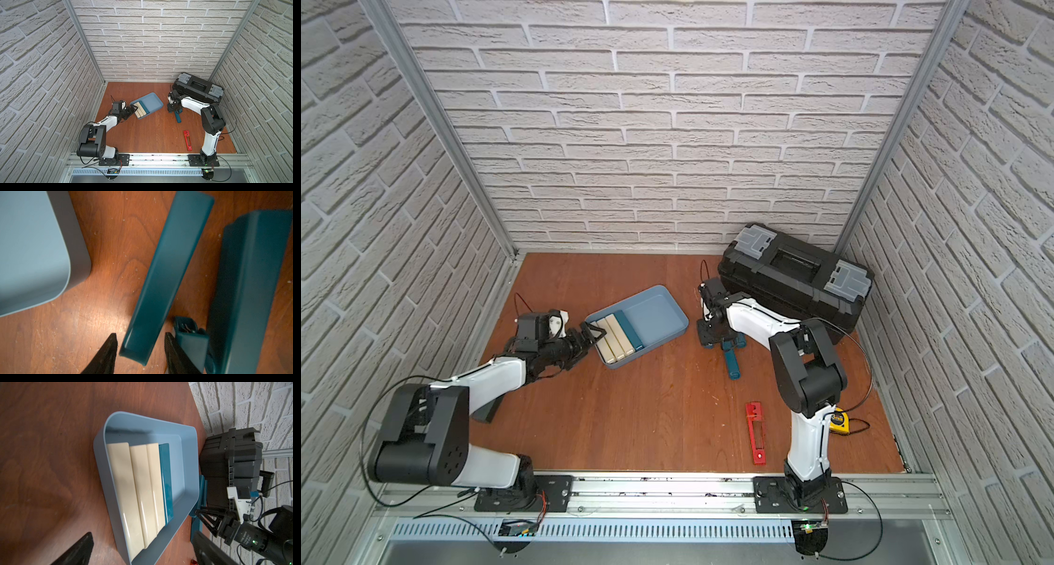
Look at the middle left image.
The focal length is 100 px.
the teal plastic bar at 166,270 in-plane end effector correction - right 1 inch and up 2 inches
